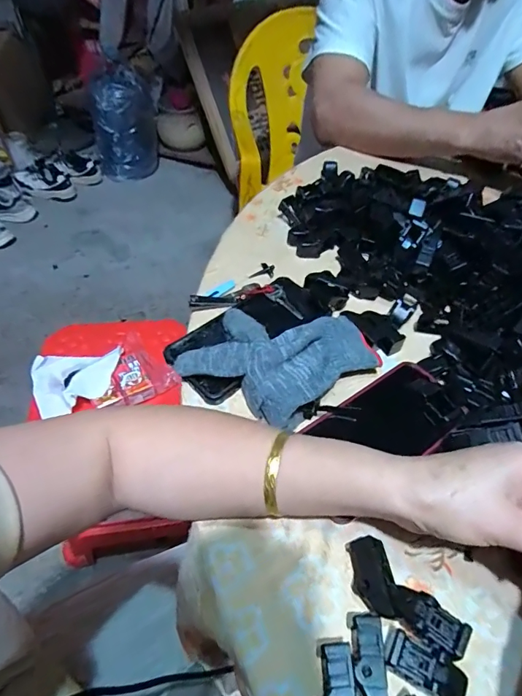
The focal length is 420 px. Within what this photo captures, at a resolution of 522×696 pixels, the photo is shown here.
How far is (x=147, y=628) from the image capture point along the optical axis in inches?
18.35

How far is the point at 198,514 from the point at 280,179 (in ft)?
1.645

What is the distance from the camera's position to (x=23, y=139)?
228.7 centimetres

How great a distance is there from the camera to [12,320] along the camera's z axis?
165.0 cm

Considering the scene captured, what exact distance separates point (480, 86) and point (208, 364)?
90.1cm

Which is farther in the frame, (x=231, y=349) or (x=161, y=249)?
(x=161, y=249)

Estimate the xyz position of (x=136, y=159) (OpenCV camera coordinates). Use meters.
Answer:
(-0.645, -0.980, 2.265)

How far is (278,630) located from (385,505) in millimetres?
107

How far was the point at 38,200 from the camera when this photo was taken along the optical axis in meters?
2.024

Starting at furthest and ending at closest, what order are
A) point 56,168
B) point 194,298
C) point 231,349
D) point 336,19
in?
point 56,168 > point 336,19 > point 194,298 > point 231,349

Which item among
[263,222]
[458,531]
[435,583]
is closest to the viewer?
[458,531]

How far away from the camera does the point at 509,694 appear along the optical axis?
24.6 cm

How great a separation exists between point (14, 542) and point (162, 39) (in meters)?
2.750

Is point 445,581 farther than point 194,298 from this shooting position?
No

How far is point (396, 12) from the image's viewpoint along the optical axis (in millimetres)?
762

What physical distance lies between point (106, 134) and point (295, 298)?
2.111 m

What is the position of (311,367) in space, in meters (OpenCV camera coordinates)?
(0.043, 0.017, 0.353)

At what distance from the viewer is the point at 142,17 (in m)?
2.254

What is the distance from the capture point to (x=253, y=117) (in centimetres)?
200.7

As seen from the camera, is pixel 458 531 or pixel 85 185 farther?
pixel 85 185

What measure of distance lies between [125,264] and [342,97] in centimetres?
124.8

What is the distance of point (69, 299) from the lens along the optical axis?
5.566 ft

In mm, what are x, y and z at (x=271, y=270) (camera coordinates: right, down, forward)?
(13, -88, 486)
